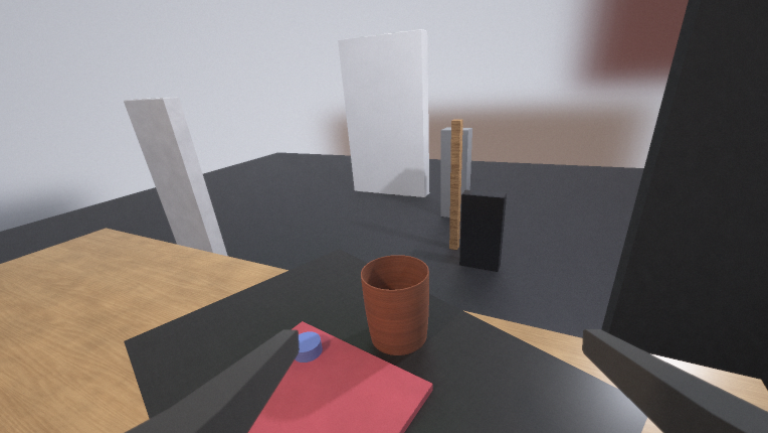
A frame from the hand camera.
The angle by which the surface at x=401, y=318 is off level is 88 degrees.
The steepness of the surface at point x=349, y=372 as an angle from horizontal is 0 degrees.
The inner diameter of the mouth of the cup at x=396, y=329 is 2.9 inches.
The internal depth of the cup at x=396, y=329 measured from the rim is 3.5 inches.
